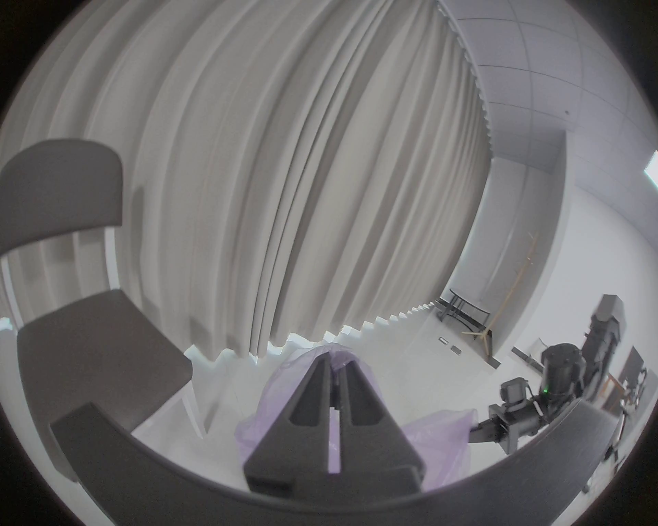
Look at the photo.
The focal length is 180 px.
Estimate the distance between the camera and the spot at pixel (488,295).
Approximately 2.184 metres.
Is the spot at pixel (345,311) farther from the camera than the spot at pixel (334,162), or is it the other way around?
The spot at pixel (345,311).
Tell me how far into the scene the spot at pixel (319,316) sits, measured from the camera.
Approximately 0.971 metres.
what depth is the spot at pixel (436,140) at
Approximately 0.905 metres.
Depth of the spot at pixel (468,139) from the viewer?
Approximately 1.187 metres.
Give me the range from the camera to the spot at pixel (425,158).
Approximately 0.939 metres.
